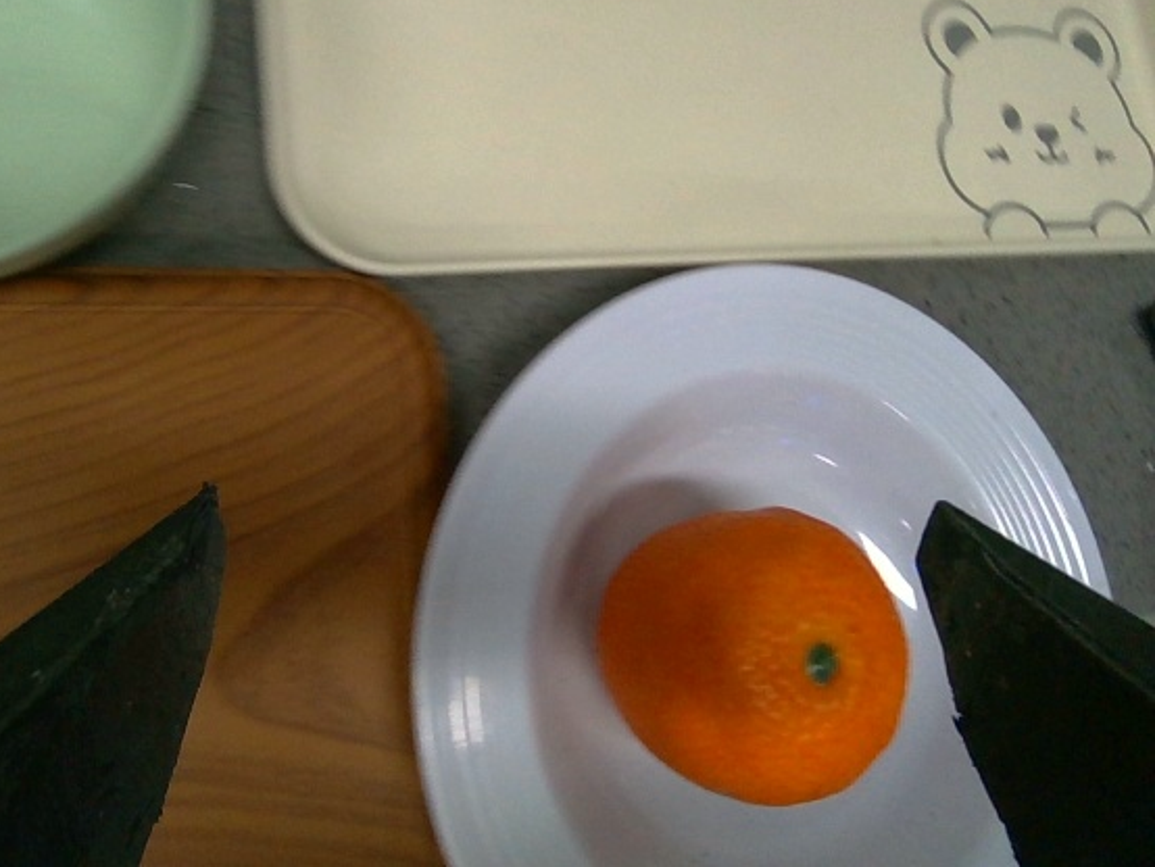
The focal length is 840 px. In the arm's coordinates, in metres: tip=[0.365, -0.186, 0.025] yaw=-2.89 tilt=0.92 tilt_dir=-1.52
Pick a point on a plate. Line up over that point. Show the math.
Plate: pixel (499, 597)
Where the gripper would land: (391, 621)
Offset right in the image ~ 0.024 m
Offset up in the image ~ 0.005 m
Image right, in the arm's axes = (cos(yaw), sin(yaw)) = (cos(-2.89), sin(-2.89)) = (-0.969, -0.249)
Image up, in the arm's axes = (-sin(yaw), cos(yaw)) = (0.249, -0.969)
Move = offset right * image right + offset up * image up = 0.024 * (-0.969, -0.249) + 0.005 * (0.249, -0.969) = (-0.022, -0.011) m
Target = tip + move = (0.365, -0.186) + (-0.022, -0.011) = (0.343, -0.197) m
Distance to move = sqrt((-0.022)**2 + (-0.011)**2) = 0.025 m
Lined up already (within 0.02 m)? 0.025 >= 0.02, so no
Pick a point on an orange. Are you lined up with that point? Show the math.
Orange: pixel (751, 651)
Where the gripper would land: (391, 621)
Offset right in the image ~ 0.070 m
Offset up in the image ~ -0.009 m
Image right, in the arm's axes = (cos(yaw), sin(yaw)) = (cos(-2.89), sin(-2.89)) = (-0.969, -0.249)
Image up, in the arm's axes = (-sin(yaw), cos(yaw)) = (0.249, -0.969)
Move = offset right * image right + offset up * image up = 0.070 * (-0.969, -0.249) + (-0.009) * (0.249, -0.969) = (-0.070, -0.009) m
Target = tip + move = (0.365, -0.186) + (-0.070, -0.009) = (0.295, -0.195) m
Distance to move = sqrt((-0.070)**2 + (-0.009)**2) = 0.071 m
Lined up (within 0.02 m)? 0.071 >= 0.02, so no
